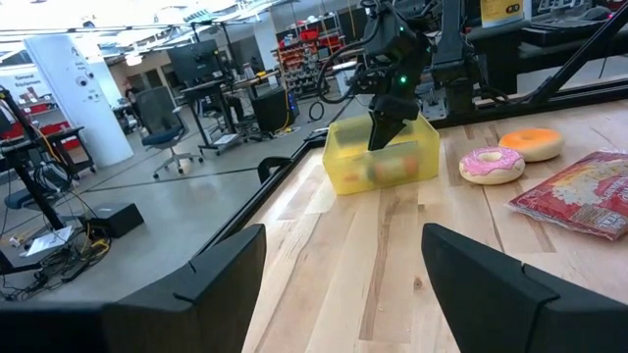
If I draw an arrow from the gripper to the pink donut, does it point left or right? right
Quick one, camera's view: which side of the pink donut is closer to the gripper, left or right? left
Facing the same way as the lens, would the red snack bag at x=579, y=200 be off to your right or left? right
